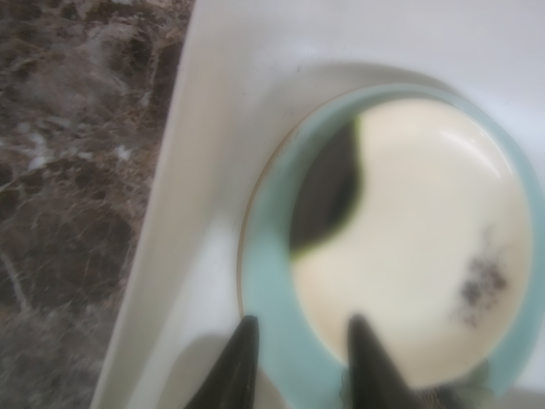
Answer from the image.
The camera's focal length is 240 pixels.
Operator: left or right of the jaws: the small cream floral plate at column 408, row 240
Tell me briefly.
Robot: Hmm, right.
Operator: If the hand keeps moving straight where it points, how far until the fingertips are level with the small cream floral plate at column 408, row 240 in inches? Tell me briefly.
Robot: 2.4 inches more.
